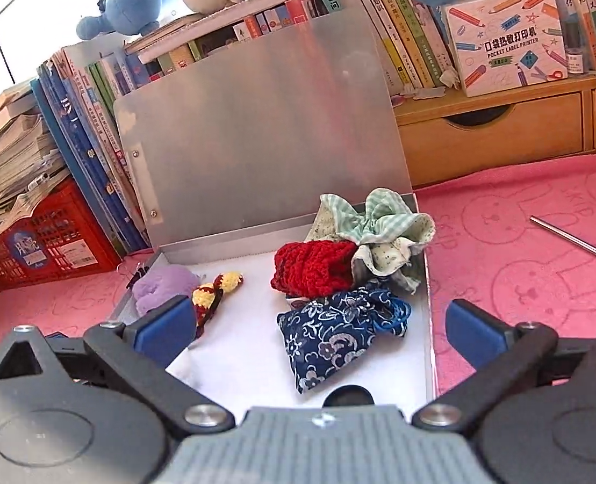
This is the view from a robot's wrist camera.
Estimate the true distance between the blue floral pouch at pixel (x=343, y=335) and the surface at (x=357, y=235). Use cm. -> 9.2 centimetres
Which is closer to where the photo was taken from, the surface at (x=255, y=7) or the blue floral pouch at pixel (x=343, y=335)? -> the blue floral pouch at pixel (x=343, y=335)
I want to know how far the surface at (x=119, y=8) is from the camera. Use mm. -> 389 millimetres
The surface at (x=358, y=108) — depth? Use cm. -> 35.5 centimetres
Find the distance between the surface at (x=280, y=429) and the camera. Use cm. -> 5.6 centimetres
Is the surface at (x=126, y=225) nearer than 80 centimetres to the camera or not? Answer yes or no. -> yes
